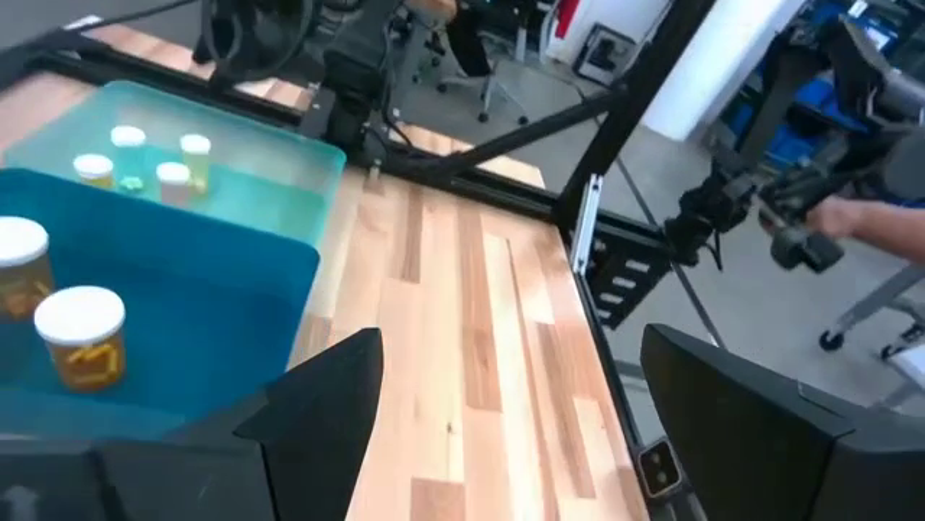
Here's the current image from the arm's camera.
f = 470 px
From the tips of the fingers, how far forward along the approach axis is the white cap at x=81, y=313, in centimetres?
17.8 centimetres

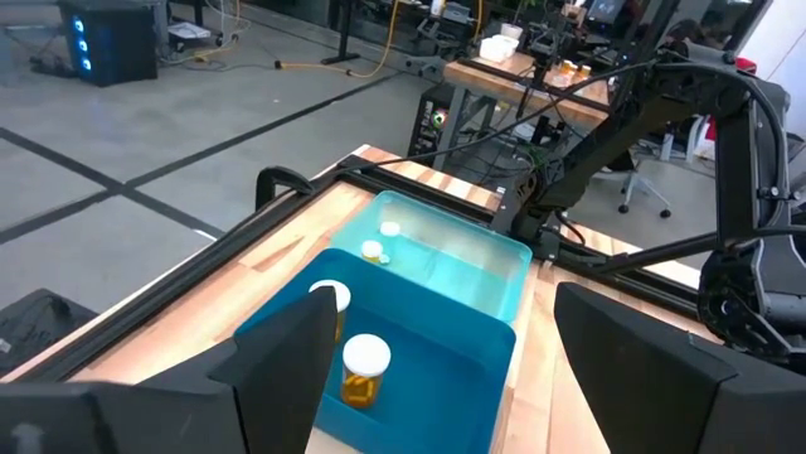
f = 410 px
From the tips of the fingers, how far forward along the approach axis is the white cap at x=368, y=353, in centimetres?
23.8 centimetres

